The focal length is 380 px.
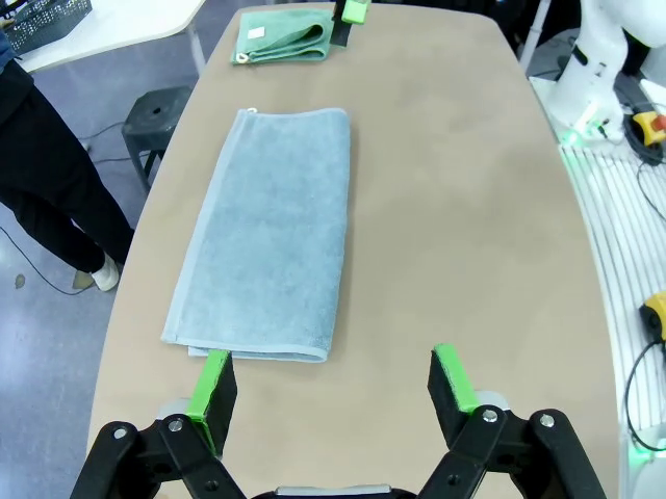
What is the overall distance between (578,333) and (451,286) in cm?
16.8

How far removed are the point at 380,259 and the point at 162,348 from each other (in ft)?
0.85

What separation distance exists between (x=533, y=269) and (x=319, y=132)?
0.33 m

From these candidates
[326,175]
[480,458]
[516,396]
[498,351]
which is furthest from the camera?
[326,175]

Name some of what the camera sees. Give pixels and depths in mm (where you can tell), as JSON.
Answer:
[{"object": "dark mesh basket", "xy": [46, 18]}, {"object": "long towel", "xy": [267, 235], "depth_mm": 434}, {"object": "green towel", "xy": [280, 37], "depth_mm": 601}]

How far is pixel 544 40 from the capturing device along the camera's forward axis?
1.81 meters

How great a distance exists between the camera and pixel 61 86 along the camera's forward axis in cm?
210.0

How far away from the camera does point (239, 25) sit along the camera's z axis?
2.261ft

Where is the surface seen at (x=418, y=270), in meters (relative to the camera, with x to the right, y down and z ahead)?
(0.097, 0.016, 0.411)

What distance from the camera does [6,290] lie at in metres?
1.36

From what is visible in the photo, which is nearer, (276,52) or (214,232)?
(214,232)

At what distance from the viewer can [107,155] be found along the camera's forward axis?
172.8 cm

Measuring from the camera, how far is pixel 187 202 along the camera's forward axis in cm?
46.3

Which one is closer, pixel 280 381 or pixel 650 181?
pixel 280 381

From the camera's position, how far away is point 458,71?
0.59m

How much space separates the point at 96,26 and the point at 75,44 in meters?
0.09

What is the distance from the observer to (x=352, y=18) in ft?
1.08

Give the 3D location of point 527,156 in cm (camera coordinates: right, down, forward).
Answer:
(28.9, -14.8, 49.4)
